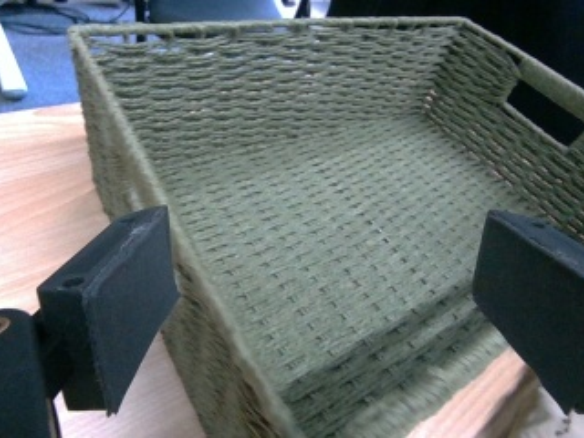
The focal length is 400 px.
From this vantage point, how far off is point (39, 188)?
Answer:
Roughly 293 millimeters
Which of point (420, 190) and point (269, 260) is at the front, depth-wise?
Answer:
Point (269, 260)
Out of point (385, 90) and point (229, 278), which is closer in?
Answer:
Point (229, 278)
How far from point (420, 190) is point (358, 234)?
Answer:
Roughly 99 millimeters
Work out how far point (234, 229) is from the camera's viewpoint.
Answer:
Roughly 298 millimeters
